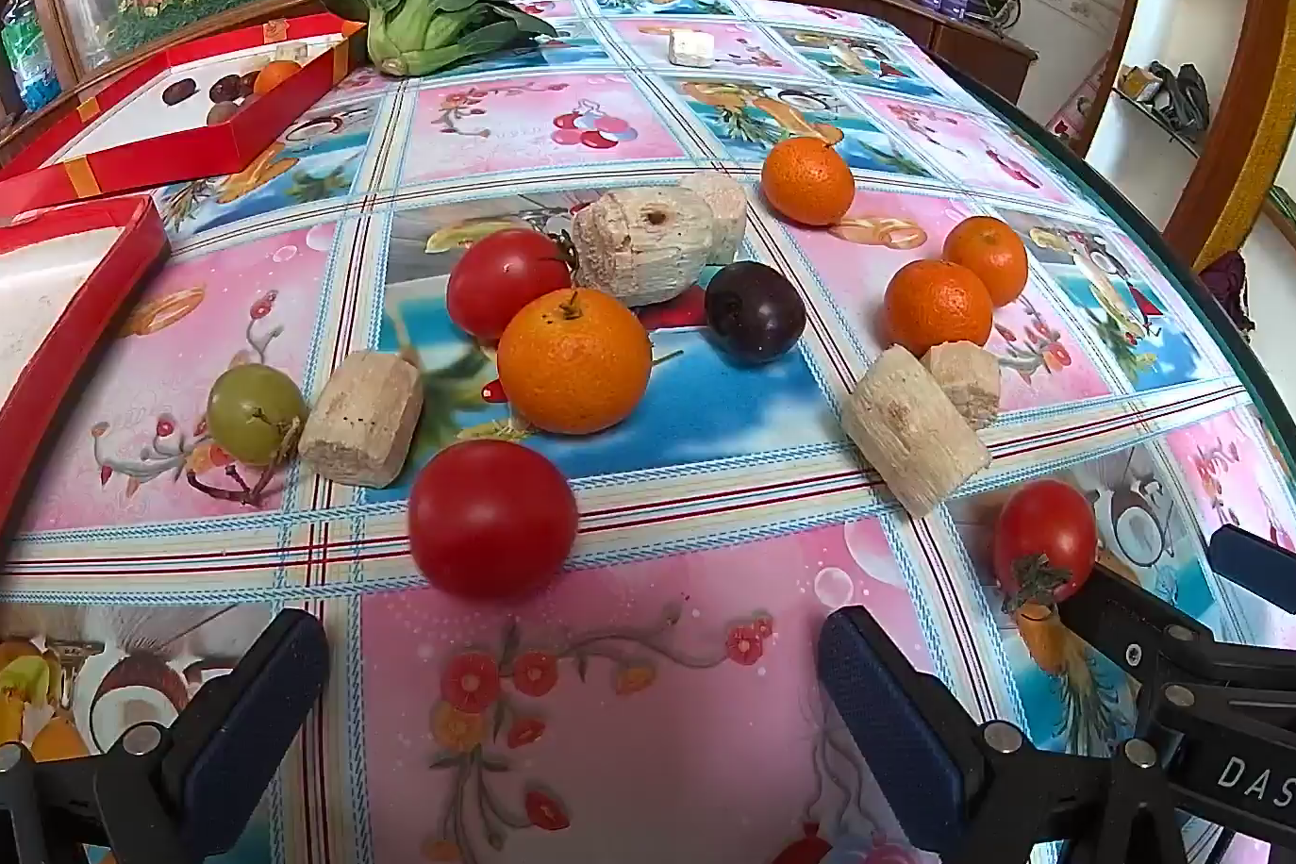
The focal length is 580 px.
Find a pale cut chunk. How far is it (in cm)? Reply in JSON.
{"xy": [363, 430], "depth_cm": 11.9}
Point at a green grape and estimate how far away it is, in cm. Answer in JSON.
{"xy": [257, 413], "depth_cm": 12.3}
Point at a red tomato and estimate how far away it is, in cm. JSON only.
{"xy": [493, 520], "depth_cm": 10.2}
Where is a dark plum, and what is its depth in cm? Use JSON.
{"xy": [755, 312], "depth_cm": 14.2}
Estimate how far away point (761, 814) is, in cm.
9.0
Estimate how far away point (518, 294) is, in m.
0.143
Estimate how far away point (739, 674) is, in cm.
10.8
